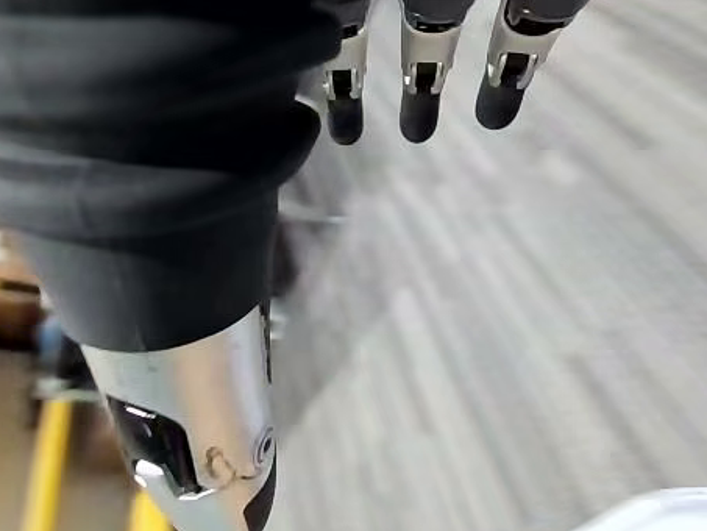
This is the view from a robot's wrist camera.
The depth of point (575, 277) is 73.9 cm.
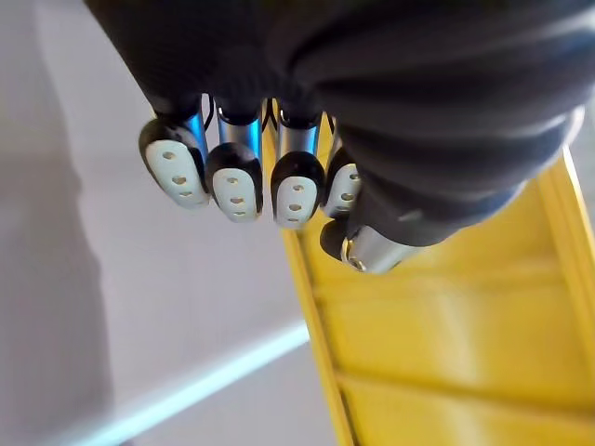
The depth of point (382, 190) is 8.6 cm.
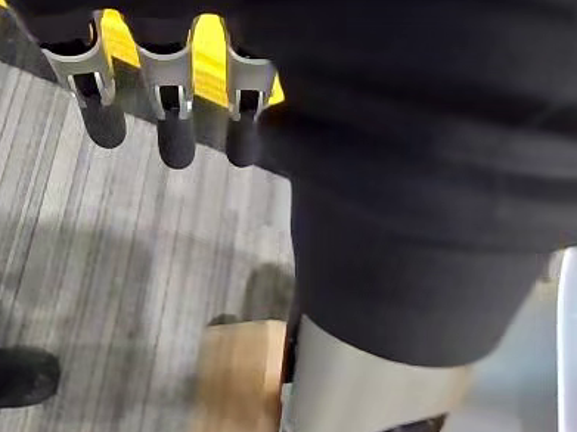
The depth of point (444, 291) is 6.9 cm.
